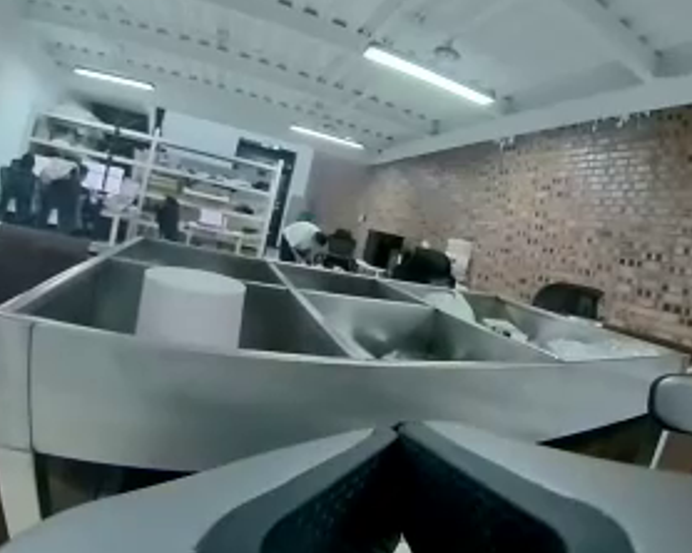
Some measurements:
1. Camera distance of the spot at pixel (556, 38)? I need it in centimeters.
about 197.2 centimeters
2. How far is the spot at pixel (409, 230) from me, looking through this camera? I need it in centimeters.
about 407.9 centimeters
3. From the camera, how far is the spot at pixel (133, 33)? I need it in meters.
about 3.051 meters
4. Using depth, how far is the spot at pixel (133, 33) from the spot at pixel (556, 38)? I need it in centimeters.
about 384.6 centimeters
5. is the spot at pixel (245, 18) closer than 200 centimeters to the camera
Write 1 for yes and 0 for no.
0
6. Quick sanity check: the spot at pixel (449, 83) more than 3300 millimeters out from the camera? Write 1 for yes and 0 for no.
0
